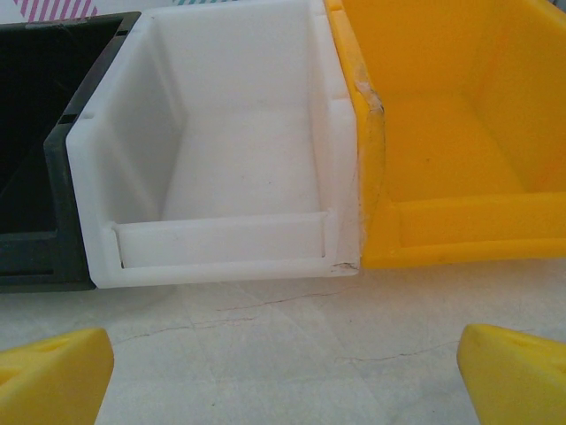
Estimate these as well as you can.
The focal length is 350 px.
**Question:** Hit the orange-yellow rectangular plastic bin at (x=456, y=83) sideways toward the farthest side edge of the frame. Which way is that, right or left?
A: left B: right
**Answer:** A

**Question:** If the black bin at (x=54, y=62) were slid sideways to the nearer side edge of the photo, which edge would it reach, right or left?
A: left B: right
**Answer:** A

**Question:** Someone directly in front of the camera, looking back at it, wants to face the orange-yellow rectangular plastic bin at (x=456, y=83). Should they turn right or left?
A: right B: left
**Answer:** B

